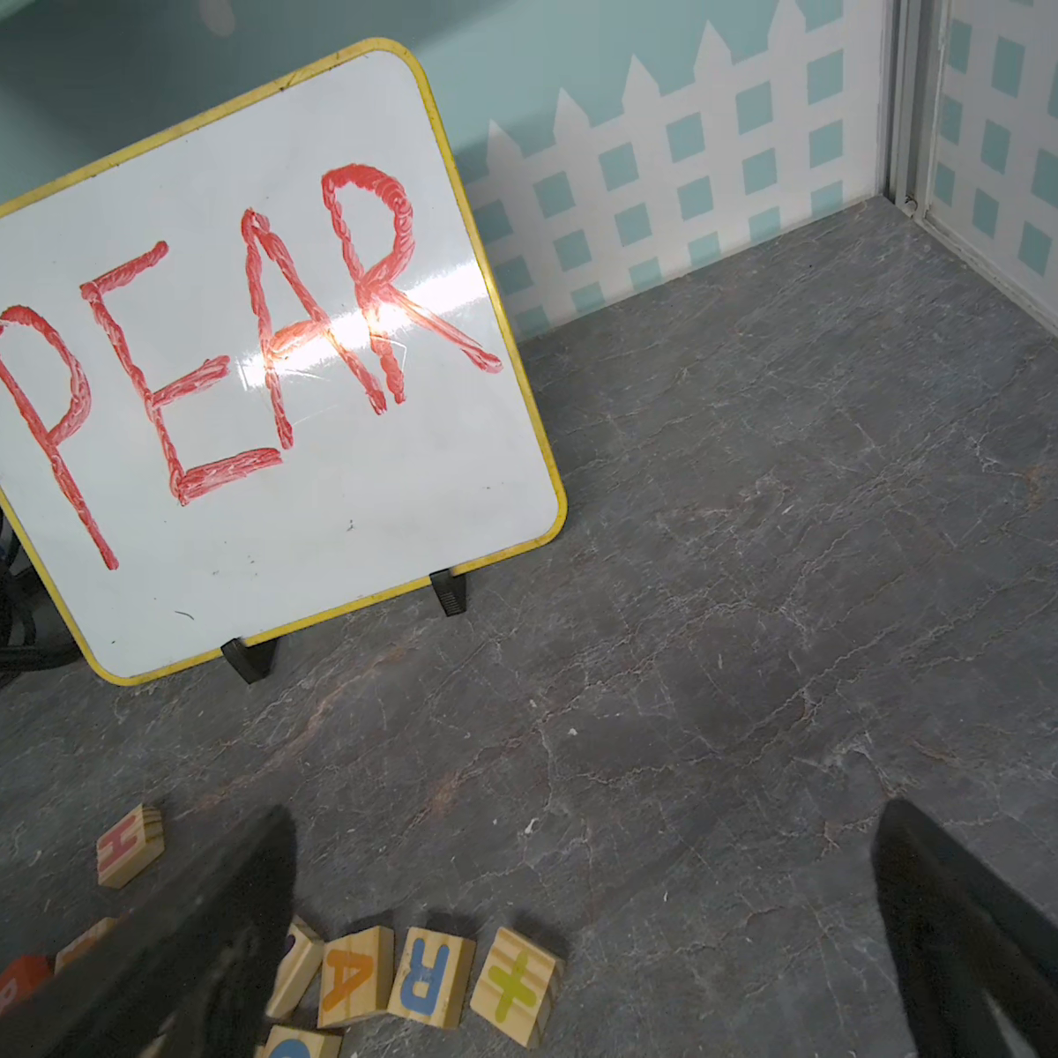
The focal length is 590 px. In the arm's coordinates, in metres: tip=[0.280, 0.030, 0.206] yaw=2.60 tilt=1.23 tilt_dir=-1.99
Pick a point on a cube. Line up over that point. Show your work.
Cube: at (355, 986)
Going straight down, the gripper lands at: (748, 999)
Gap right in the image ≈ -0.173 m
Gap up in the image ≈ 0.007 m
Image right, in the arm's axes = (cos(yaw), sin(yaw)) = (cos(2.60), sin(2.60)) = (-0.857, 0.516)
Image up, in the arm's axes = (-sin(yaw), cos(yaw)) = (-0.516, -0.857)
Move = gap right × image right + gap up × image up = -0.173 × (-0.857, 0.516) + 0.007 × (-0.516, -0.857) = (0.145, -0.095) m
New position = tip + move = (0.280, 0.030) + (0.145, -0.095) = (0.425, -0.065) m
Distance to move = √(0.145² + (-0.095)²) = 0.173 m
Lined up already (within 0.02 m)? 0.173 ≥ 0.02, so no
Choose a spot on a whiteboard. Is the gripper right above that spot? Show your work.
Whiteboard: at (249, 523)
Going straight down, the gripper lands at: (748, 999)
Gap right in the image ≈ -0.268 m
Gap up in the image ≈ 0.228 m
Image right, in the arm's axes = (cos(yaw), sin(yaw)) = (cos(2.60), sin(2.60)) = (-0.857, 0.516)
Image up, in the arm's axes = (-sin(yaw), cos(yaw)) = (-0.516, -0.857)
Move = gap right × image right + gap up × image up = -0.268 × (-0.857, 0.516) + 0.228 × (-0.516, -0.857) = (0.112, -0.334) m
New position = tip + move = (0.280, 0.030) + (0.112, -0.334) = (0.392, -0.304) m
Distance to move = √(0.112² + (-0.334)²) = 0.352 m
Lined up (within 0.02 m)? 0.352 ≥ 0.02, so no
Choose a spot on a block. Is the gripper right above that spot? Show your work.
Block: at (514, 994)
Going straight down, the gripper lands at: (748, 999)
Gap right in the image ≈ -0.093 m
Gap up in the image ≈ 0.002 m
Image right, in the arm's axes = (cos(yaw), sin(yaw)) = (cos(2.60), sin(2.60)) = (-0.857, 0.516)
Image up, in the arm's axes = (-sin(yaw), cos(yaw)) = (-0.516, -0.857)
Move = gap right × image right + gap up × image up = -0.093 × (-0.857, 0.516) + 0.002 × (-0.516, -0.857) = (0.079, -0.050) m
New position = tip + move = (0.280, 0.030) + (0.079, -0.050) = (0.359, -0.020) m
Distance to move = √(0.079² + (-0.050)²) = 0.093 m
Lined up (within 0.02 m)? 0.093 ≥ 0.02, so no
